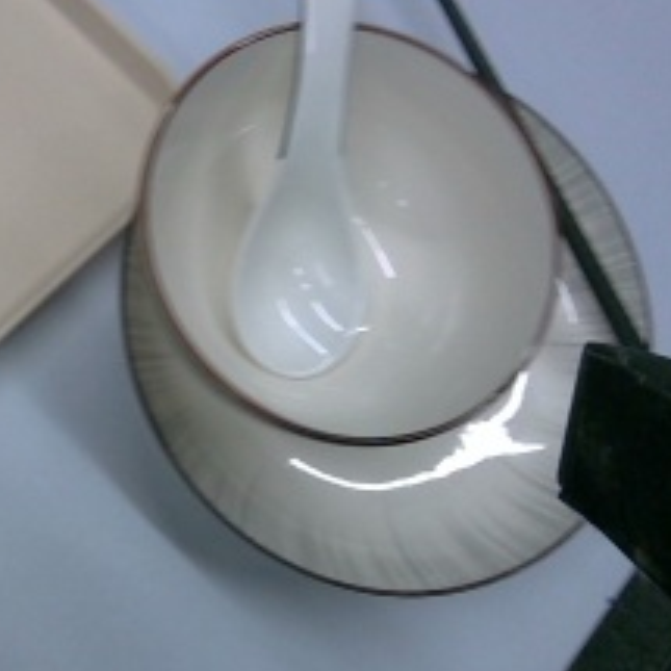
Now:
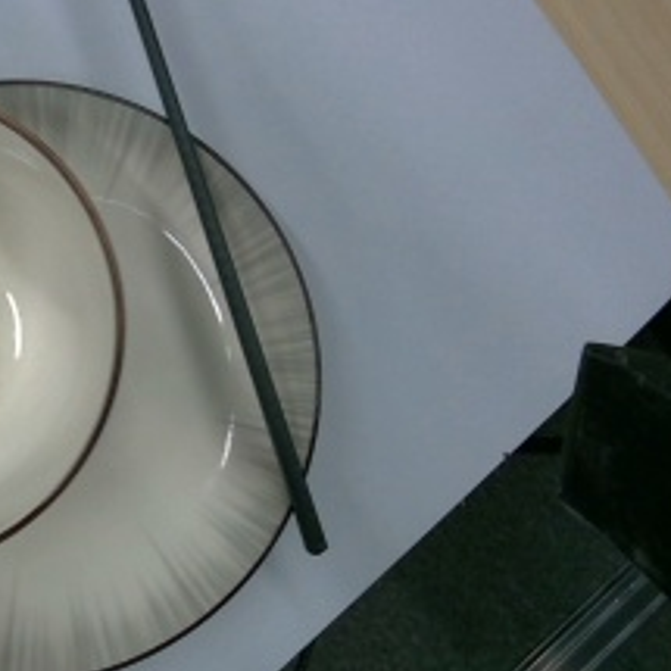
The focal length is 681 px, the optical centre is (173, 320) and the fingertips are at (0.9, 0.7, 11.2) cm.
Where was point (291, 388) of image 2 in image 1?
[623, 296]
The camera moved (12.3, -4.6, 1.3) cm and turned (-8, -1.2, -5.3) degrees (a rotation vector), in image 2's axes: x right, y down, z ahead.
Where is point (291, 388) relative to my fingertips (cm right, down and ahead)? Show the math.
In image 1: (623, 296)
Lens distortion: small
Corrected for the turn = (623, 296) rotated by (8, 1.2, 5.3) degrees = (653, 243)
Shift in x = 653 - 291 = 362 px
Pixels from centre = 653 - 173 = 480 px
Depth = (focal length * move right - pixels from centre * move ahead) / shift = (681 * 12.3 - 480 * 1.3) / 362 = (8376.3 - 624) / 362 = 7752.3 / 362 = 21.4 cm
Right of the camera = (x - centre x) * depth / focal length = (291 - 173) * 21.4 / 681 = 3.7 cm
Down from the camera = (y - centre y) * depth / focal length = (388 - 320) * 21.4 / 681 = 2.1 cm
From the fingertips = (right, down, depth) - fingertips = (3.7, 2.1, 21.4) - (0.9, 0.7, 11.2) = (2.8, 1.4, 10.2) cm
Would the fingertips close on that exact spot? no
